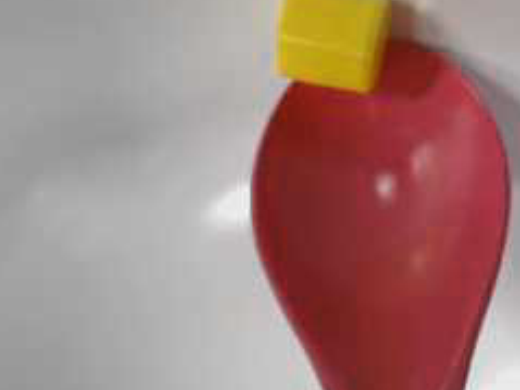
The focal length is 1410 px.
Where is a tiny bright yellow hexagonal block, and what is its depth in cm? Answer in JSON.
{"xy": [331, 29], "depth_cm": 20.0}
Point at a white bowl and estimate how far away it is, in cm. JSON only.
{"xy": [14, 312], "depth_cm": 23.7}
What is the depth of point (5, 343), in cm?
23.6
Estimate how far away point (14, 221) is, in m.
0.23
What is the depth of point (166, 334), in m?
0.25
